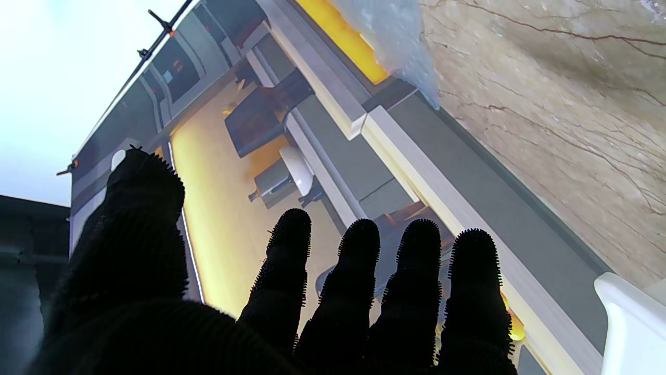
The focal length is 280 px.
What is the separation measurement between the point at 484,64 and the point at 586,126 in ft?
0.397

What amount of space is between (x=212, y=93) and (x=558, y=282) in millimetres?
933

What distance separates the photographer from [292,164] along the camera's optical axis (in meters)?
0.648

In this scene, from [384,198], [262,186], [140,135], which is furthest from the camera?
[140,135]

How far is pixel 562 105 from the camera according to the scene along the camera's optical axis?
0.789ft

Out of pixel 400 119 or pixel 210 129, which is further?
pixel 210 129

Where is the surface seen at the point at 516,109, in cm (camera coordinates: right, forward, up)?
(21.0, 31.1, 9.6)

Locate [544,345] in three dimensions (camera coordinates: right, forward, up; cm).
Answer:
(29.3, 37.7, -19.9)

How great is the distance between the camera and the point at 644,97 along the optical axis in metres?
0.167

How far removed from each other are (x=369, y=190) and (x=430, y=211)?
11.9 cm

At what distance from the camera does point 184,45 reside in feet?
3.435

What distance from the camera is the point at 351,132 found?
616 mm

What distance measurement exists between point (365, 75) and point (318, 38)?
20.9cm

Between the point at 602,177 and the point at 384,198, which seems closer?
the point at 602,177

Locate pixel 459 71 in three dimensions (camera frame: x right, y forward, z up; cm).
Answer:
(17.5, 37.0, 16.3)

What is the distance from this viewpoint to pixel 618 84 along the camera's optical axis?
177mm

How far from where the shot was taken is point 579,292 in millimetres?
382

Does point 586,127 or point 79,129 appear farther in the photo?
point 79,129

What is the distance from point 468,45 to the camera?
0.306 metres

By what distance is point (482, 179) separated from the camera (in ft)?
1.579

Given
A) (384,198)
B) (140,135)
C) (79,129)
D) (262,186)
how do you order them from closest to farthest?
1. (384,198)
2. (262,186)
3. (140,135)
4. (79,129)

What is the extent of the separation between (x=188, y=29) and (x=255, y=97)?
0.562 m

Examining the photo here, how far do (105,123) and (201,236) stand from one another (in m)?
0.809
